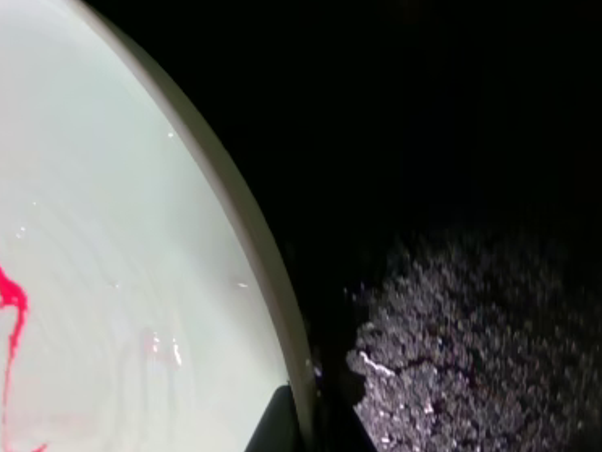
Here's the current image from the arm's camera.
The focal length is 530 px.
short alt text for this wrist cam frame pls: White plate with red smears beside a rough, dark grey surface
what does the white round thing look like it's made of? glossy ceramic, or possibly plastic
The plate at (x=25, y=187) — depth in cm? Around 11.8 centimeters
Say the depth of the spot at (x=559, y=187). I need it in cm. Around 11.5 centimeters
In the actual world, the plate at (x=25, y=187) is how far from the surface at (x=12, y=177) in cm? Around 0.4 centimeters
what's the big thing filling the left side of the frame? a white plate, wet-looking with red smears
